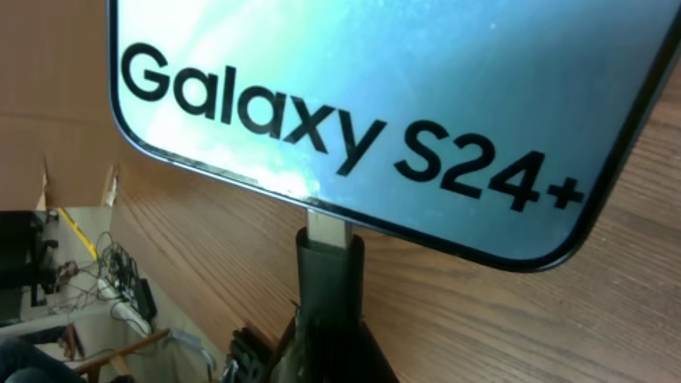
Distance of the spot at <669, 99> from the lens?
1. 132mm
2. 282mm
2. 282mm
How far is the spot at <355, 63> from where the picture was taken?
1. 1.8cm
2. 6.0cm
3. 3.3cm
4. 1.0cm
2. 6.0cm
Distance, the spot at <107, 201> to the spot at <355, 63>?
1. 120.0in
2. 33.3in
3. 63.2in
2. 33.3in
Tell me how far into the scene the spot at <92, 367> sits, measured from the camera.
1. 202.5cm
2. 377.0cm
1. 202.5cm
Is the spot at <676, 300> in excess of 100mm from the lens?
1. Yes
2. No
1. Yes
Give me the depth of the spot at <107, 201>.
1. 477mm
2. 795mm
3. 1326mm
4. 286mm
2. 795mm
